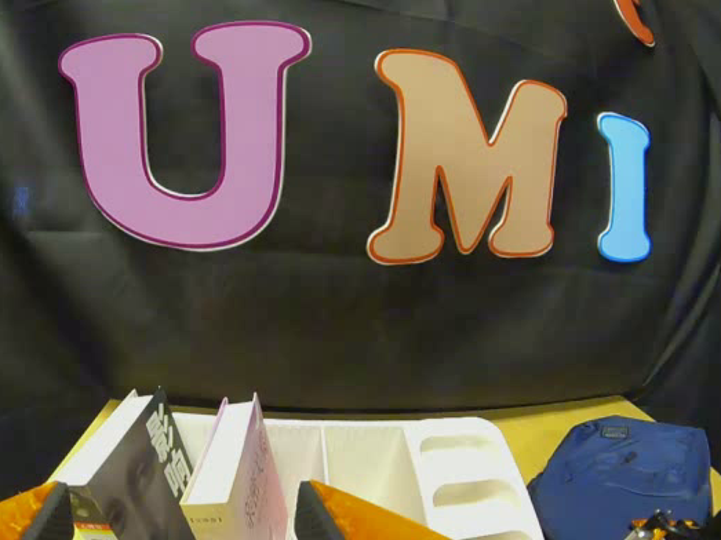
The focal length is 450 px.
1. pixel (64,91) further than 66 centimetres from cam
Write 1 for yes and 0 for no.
0
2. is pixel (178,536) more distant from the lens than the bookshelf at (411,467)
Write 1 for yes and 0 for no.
0
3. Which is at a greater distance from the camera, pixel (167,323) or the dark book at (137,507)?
That would be pixel (167,323).
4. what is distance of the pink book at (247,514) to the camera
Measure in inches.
I'd estimate 9.4 inches.
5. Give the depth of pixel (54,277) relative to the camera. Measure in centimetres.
About 50.5 centimetres.
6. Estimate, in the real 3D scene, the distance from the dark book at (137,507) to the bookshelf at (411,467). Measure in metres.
Best guess: 0.249 metres.
